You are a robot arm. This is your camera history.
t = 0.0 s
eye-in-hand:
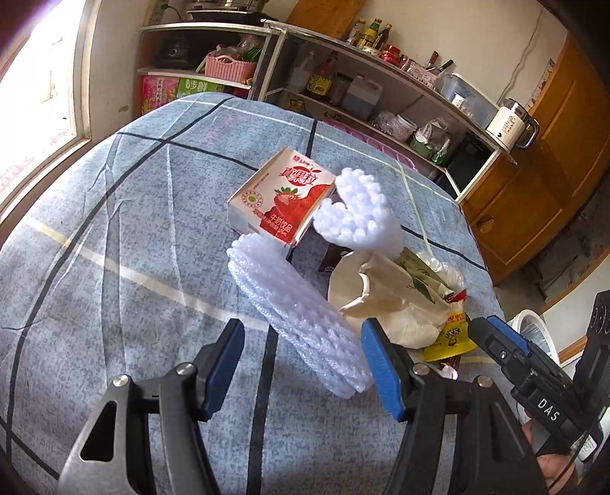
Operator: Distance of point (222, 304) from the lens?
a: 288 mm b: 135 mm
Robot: b
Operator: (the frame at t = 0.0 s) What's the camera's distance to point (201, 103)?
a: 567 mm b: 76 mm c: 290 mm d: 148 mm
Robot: c
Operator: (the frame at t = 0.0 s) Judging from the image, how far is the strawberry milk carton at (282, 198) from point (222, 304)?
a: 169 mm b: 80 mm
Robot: b
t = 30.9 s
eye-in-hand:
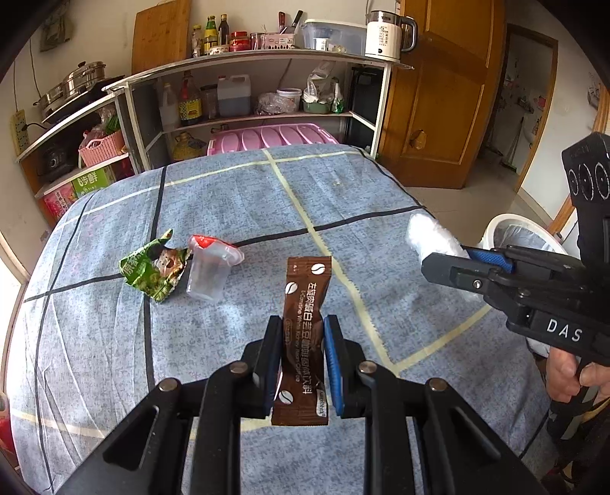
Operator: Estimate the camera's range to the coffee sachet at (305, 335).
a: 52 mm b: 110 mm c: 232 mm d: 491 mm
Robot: b
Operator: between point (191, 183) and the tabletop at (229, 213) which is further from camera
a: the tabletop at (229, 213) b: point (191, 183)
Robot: b
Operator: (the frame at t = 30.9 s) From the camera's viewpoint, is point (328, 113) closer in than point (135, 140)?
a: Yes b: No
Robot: b
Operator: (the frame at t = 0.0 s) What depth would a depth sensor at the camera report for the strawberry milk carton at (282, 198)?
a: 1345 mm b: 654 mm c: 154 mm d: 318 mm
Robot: c
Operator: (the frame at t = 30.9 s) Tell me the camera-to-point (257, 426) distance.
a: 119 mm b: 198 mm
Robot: a
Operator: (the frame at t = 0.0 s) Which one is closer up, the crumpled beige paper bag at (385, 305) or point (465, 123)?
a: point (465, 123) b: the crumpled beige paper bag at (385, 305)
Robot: b
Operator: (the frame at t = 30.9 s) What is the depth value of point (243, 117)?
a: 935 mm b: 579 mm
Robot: a
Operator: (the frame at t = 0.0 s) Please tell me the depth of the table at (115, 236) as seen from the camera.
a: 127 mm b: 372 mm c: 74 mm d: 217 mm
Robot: a
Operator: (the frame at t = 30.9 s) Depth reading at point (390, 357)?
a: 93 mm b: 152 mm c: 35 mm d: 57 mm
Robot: b
